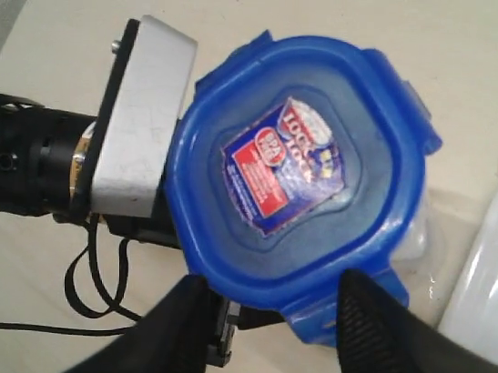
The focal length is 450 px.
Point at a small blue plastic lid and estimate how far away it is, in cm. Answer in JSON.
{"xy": [299, 173], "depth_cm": 13.0}
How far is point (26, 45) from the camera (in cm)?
52.3
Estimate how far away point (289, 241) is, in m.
0.128
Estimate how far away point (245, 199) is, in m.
0.135
